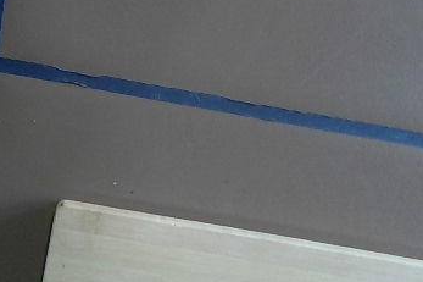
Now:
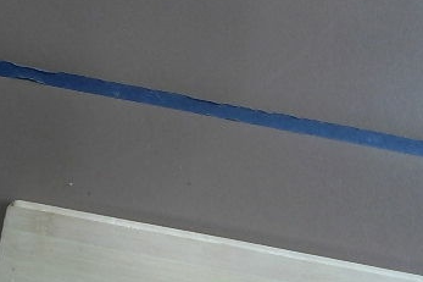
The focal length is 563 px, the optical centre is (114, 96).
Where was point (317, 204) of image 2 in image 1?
[348, 199]
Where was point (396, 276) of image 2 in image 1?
[422, 265]
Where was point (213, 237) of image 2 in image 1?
[252, 232]
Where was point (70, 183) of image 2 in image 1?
[114, 183]
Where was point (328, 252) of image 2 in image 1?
[358, 243]
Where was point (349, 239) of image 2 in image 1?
[377, 231]
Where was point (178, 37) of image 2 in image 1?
[217, 41]
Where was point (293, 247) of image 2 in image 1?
[325, 239]
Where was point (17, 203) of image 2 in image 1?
[66, 203]
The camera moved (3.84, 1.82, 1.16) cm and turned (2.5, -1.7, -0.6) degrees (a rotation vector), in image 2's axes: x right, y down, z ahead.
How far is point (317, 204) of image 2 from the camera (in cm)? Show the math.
Match in image 1: (348, 199)
Lens distortion: small
Corrected for the turn = (348, 199) rotated by (-2.5, 1.7, 0.6) degrees = (369, 229)
Shift in x = 369 - 317 = 52 px
Pixels from centre = 369 - 114 = 255 px
Depth = (focal length * move right - pixels from centre * move ahead) / shift = (563 * 3.84 - 255 * 1.16) / 52 = (2161.92 - 295.8) / 52 = 1866.12 / 52 = 35.9 cm
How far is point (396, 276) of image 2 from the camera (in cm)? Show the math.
Match in image 1: (422, 265)
Lens distortion: small
Corrected for the turn = (422, 265) rotated by (-2.5, 1.7, 0.6) degrees = (447, 299)
Shift in x = 447 - 396 = 51 px
Pixels from centre = 447 - 114 = 333 px
Depth = (focal length * move right - pixels from centre * move ahead) / shift = (563 * 3.84 - 333 * 1.16) / 51 = (2161.92 - 386.28) / 51 = 1775.64 / 51 = 34.8 cm
